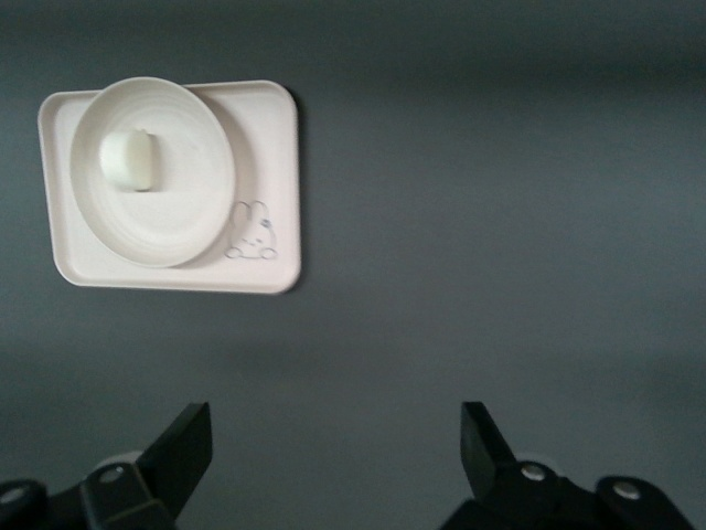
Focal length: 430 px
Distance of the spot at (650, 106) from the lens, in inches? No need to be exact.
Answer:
15
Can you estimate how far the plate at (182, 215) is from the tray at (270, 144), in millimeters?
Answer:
132
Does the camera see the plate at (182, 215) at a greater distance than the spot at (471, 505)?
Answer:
Yes.
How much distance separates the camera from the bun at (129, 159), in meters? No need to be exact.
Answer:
0.46
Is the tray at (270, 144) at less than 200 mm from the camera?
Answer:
No.
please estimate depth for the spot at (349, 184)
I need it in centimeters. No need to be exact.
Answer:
44
